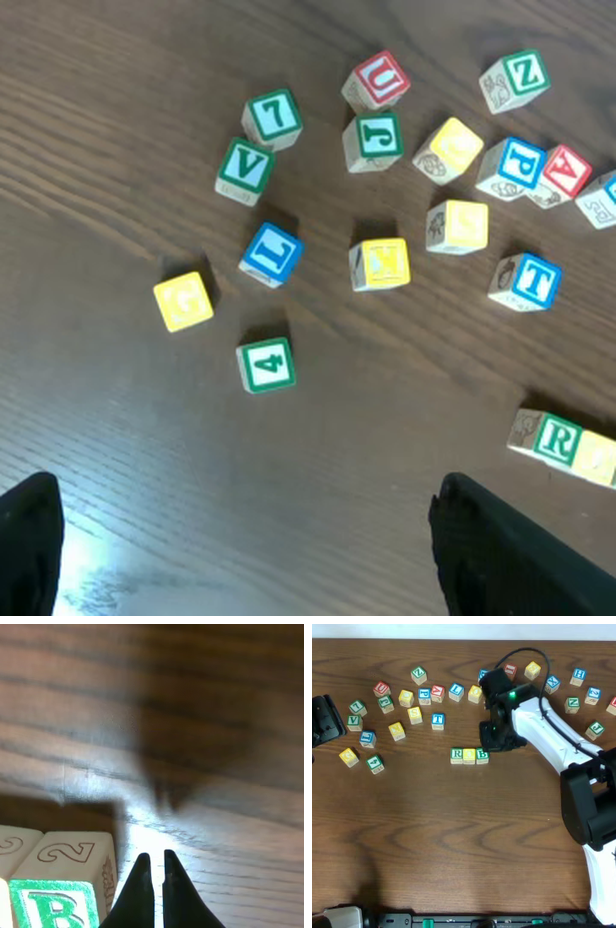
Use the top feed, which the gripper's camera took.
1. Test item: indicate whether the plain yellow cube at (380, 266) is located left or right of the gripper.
right
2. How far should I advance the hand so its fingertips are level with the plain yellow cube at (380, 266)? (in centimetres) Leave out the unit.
26.9
